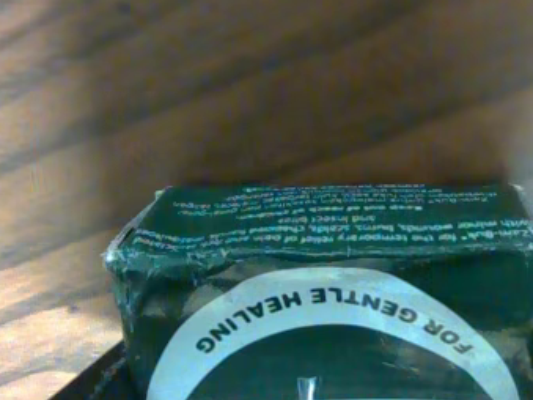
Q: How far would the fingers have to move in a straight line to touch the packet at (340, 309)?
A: ~1.3 inches
